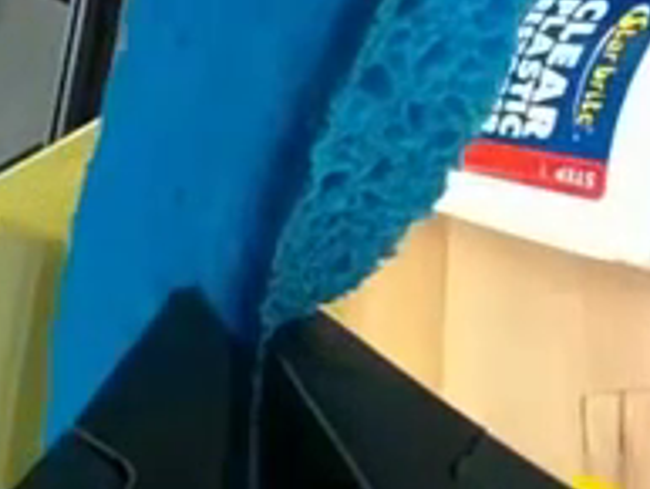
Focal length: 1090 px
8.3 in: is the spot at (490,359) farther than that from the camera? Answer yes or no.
yes

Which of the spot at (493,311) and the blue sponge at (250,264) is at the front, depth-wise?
It looks like the blue sponge at (250,264) is nearer.

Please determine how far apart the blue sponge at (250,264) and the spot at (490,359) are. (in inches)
It's about 8.2 in.

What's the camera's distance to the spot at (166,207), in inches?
Approximately 4.5 in.

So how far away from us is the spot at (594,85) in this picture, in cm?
25.2 cm or so.

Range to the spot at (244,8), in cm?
Approximately 10.3 cm.

